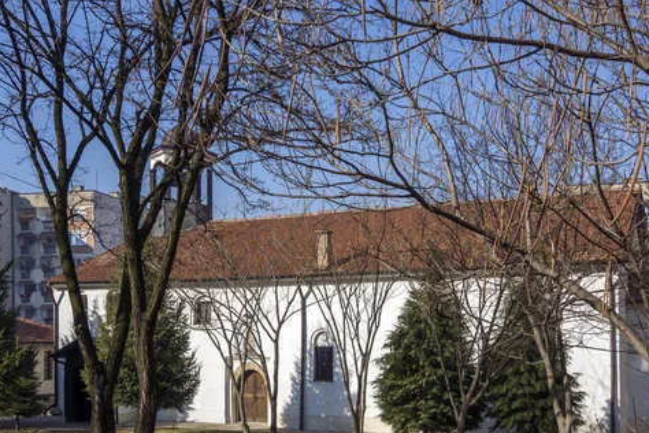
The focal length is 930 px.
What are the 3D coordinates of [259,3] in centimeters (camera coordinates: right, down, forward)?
(-29, -97, 424)

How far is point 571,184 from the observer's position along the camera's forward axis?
453 cm

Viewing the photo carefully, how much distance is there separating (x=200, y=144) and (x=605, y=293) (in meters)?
1.83

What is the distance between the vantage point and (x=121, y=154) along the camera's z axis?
37.0 feet

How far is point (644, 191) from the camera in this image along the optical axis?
200 inches

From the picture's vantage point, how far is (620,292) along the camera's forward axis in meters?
5.09

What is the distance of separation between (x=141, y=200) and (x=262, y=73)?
8.12 m

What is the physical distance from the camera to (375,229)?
1399cm

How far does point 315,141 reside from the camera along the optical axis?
3.65 m

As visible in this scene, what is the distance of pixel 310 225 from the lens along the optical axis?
81.6 feet

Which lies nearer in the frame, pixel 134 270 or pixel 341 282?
pixel 134 270

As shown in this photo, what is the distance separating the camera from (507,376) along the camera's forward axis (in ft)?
86.9

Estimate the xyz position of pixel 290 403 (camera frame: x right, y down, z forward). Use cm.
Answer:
(-131, 730, 3649)

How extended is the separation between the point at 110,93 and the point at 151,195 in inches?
61.1

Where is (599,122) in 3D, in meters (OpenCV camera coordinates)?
(1.34, -0.46, 4.53)

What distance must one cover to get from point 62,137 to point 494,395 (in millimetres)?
18030

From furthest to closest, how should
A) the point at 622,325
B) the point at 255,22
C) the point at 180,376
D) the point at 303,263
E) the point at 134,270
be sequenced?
the point at 180,376 > the point at 303,263 > the point at 134,270 > the point at 255,22 > the point at 622,325

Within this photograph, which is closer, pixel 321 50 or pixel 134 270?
pixel 321 50

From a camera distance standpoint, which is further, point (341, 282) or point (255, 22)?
point (341, 282)

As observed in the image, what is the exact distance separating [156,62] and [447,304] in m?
5.18

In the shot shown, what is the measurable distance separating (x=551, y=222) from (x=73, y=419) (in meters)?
38.5

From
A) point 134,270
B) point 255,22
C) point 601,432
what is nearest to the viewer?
point 255,22

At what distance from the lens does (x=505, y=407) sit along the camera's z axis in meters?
26.1
